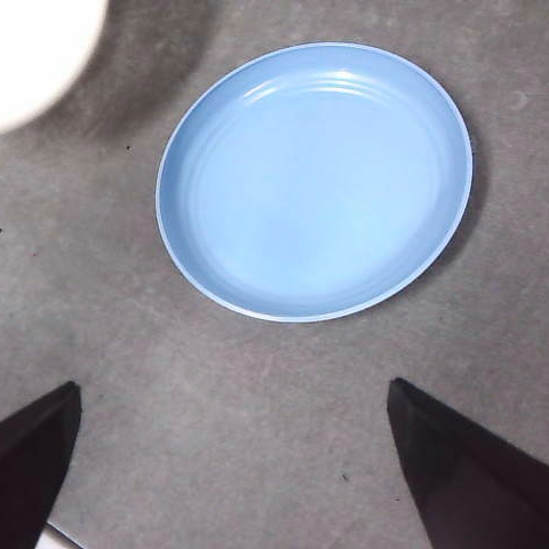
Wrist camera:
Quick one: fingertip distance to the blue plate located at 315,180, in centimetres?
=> Roughly 24.9 centimetres
